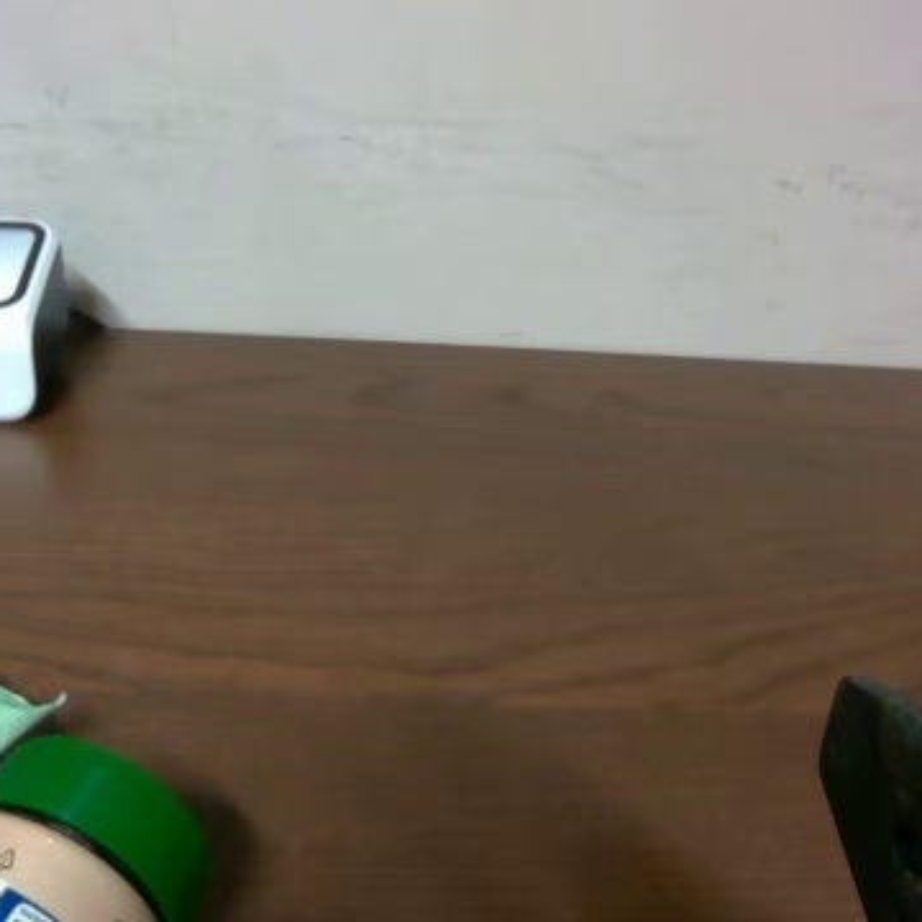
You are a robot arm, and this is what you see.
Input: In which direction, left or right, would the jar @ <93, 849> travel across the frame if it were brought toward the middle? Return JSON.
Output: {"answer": "right"}
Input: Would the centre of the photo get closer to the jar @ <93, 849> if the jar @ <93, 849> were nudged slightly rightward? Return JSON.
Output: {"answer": "yes"}
